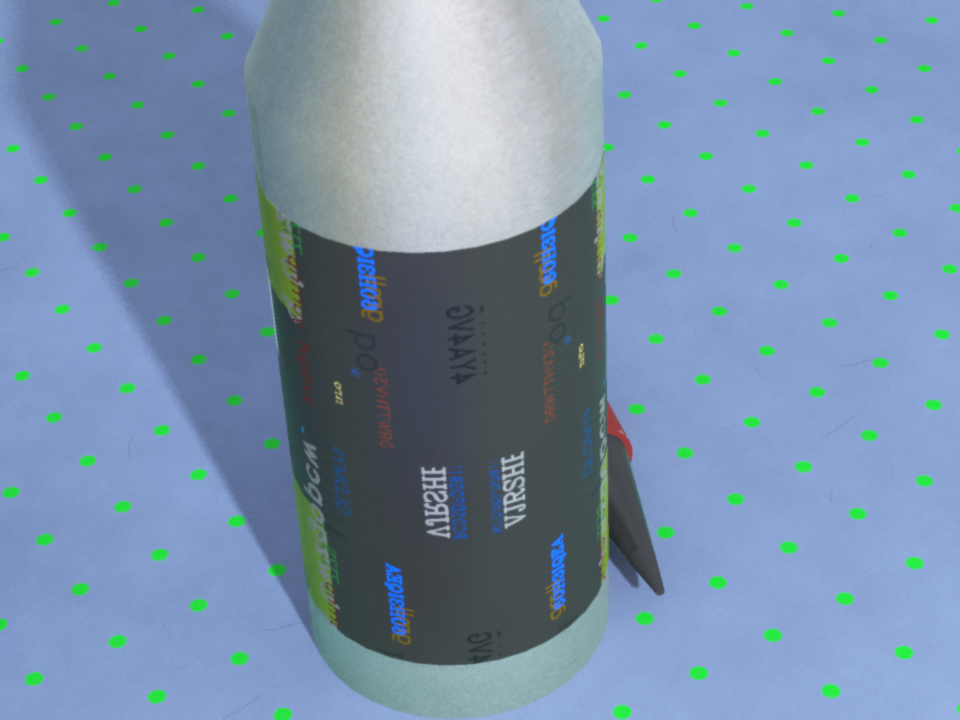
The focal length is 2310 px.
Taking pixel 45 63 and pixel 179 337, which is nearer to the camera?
pixel 179 337

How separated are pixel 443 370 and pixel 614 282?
0.557ft

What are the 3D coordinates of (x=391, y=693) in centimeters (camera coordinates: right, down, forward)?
(-1.7, 6.5, 45.2)

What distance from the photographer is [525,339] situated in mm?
399

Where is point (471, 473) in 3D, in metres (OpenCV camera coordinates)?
(-0.002, 0.020, 0.413)

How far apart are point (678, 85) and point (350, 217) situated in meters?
0.266

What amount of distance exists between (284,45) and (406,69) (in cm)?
2.4

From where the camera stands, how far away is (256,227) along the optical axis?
586 millimetres

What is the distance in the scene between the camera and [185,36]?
663mm

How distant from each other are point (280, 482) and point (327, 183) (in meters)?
0.143

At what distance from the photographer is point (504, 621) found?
0.438 metres

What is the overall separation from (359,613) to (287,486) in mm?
72

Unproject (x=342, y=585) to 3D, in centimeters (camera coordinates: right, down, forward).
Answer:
(-2.6, 4.3, 44.1)

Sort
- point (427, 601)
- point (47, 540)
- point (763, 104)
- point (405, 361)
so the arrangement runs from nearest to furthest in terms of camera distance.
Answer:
point (405, 361) → point (427, 601) → point (47, 540) → point (763, 104)

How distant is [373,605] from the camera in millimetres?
438

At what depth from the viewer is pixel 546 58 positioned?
1.232ft

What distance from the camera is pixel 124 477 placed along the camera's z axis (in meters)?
0.513

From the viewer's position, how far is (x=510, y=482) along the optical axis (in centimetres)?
41.7

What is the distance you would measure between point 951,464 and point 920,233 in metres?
0.087

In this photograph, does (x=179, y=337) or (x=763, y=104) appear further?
(x=763, y=104)

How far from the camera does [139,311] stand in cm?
56.1

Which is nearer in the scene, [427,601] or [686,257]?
[427,601]

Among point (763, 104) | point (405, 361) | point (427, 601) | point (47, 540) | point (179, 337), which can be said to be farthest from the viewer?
point (763, 104)
